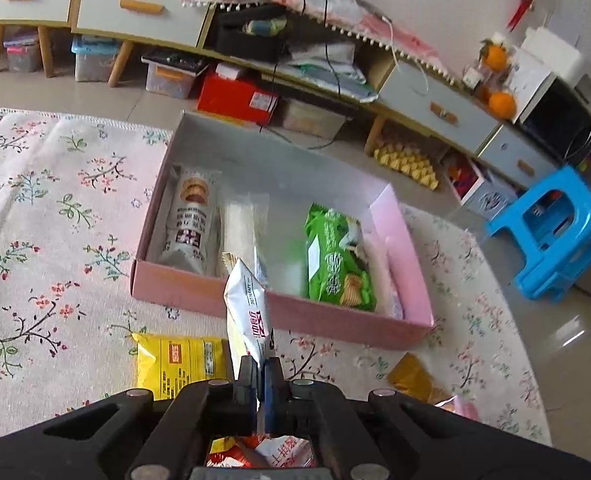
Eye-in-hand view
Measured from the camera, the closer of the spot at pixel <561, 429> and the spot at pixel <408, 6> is the spot at pixel <561, 429>.
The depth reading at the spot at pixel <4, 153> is 26.8 cm.
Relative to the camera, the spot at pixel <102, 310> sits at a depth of 22.2 cm.
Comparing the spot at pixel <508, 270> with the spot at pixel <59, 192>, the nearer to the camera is the spot at pixel <59, 192>.
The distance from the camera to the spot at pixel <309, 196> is 40.5 cm.
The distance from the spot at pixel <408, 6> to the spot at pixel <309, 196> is 108.1 cm.
